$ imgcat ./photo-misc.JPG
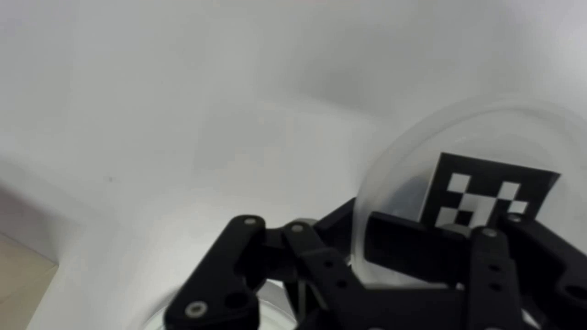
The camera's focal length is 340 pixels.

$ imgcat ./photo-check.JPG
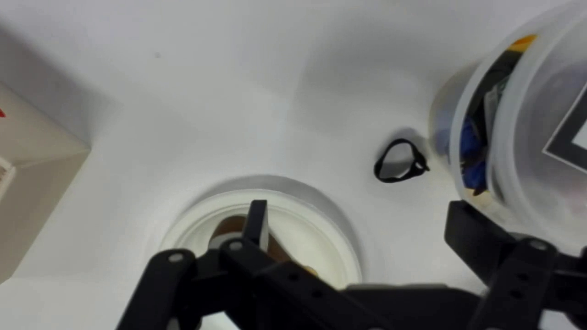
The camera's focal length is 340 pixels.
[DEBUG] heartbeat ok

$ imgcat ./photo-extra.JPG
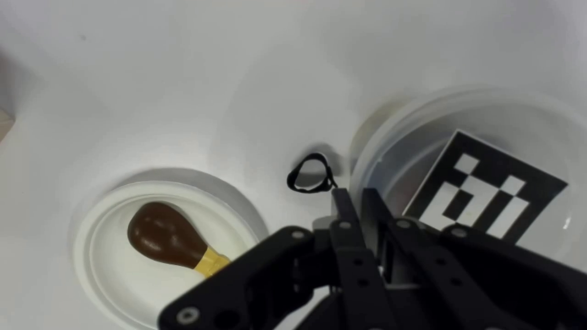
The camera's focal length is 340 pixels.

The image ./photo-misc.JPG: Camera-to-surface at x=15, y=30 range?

The image puts the surface at x=15, y=30 at a depth of 218 mm.

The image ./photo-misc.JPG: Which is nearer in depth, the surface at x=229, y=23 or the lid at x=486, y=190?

Weighing the surface at x=229, y=23 against the lid at x=486, y=190 for camera distance, the nearer is the lid at x=486, y=190.

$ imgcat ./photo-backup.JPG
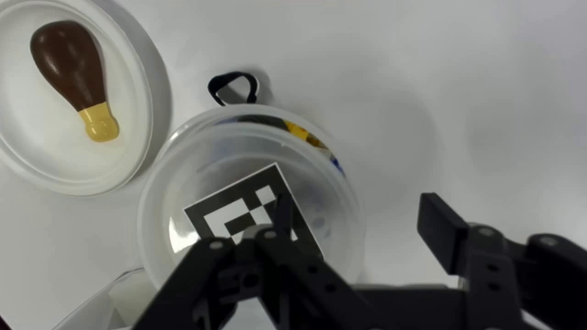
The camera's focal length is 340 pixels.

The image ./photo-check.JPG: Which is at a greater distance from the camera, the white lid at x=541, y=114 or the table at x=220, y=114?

Between the table at x=220, y=114 and the white lid at x=541, y=114, the one that lies farther from the camera is the table.

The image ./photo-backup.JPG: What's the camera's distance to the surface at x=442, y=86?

The distance between the camera and the surface at x=442, y=86 comes out to 216 mm.

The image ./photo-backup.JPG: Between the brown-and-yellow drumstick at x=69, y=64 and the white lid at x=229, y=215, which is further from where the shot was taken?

Seen from the camera, of the white lid at x=229, y=215 and the brown-and-yellow drumstick at x=69, y=64 the further one is the brown-and-yellow drumstick.

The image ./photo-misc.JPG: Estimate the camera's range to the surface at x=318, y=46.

The range from the camera to the surface at x=318, y=46 is 218 mm.

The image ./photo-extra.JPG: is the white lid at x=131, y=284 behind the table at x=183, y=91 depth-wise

yep

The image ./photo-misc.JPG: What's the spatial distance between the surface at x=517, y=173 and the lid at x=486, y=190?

The vector from the surface at x=517, y=173 to the lid at x=486, y=190 has a length of 15 mm.

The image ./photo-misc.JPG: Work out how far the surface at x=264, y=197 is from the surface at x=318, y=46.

From the surface at x=264, y=197 to the surface at x=318, y=46 it is 110 mm.

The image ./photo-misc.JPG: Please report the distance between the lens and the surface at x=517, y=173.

Looking through the camera, the surface at x=517, y=173 is about 148 mm away.

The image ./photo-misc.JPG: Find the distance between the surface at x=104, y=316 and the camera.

From where the picture was taken, the surface at x=104, y=316 is about 267 mm away.

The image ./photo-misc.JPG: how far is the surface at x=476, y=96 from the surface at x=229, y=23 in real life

As the crow flies, the surface at x=229, y=23 to the surface at x=476, y=96 is 168 mm.

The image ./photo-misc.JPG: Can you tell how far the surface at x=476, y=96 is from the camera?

The image puts the surface at x=476, y=96 at a depth of 223 mm.

